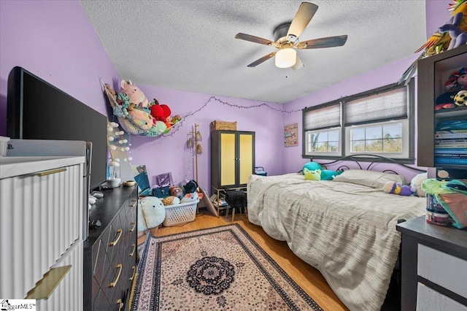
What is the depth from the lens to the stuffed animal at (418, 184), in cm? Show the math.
Opposite edges: (422, 172), (419, 196)
Physical size across the view ≈ 26.1 cm
Size in pixels = √((422 - 419)² + (196 - 172)²) = 24 px
Focal length ≈ 180 px
Distance = focal length · physical size / size in pixels = 180 · 26.1 / 24 = 195.8 cm
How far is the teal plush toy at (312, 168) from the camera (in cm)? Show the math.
Opposite edges: (301, 170), (322, 166)
Physical size across the view ≈ 40.1 cm
Size in pixels = √((322 - 301)² + (170 - 166)²) = 21 px
Distance = focal length · physical size / size in pixels = 180 · 40.1 / 21 = 343.7 cm
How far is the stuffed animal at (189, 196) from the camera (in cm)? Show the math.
Opposite edges: (180, 199), (198, 195)
Physical size across the view ≈ 31.5 cm
Size in pixels = √((198 - 180)² + (199 - 195)²) = 18 px
Distance = focal length · physical size / size in pixels = 180 · 31.5 / 18 = 315.0 cm
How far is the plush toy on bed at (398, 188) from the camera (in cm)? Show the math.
Opposite edges: (383, 187), (414, 192)
Physical size across the view ≈ 34.1 cm
Size in pixels = √((414 - 383)² + (192 - 187)²) = 31 px
Distance = focal length · physical size / size in pixels = 180 · 34.1 / 31 = 198.0 cm
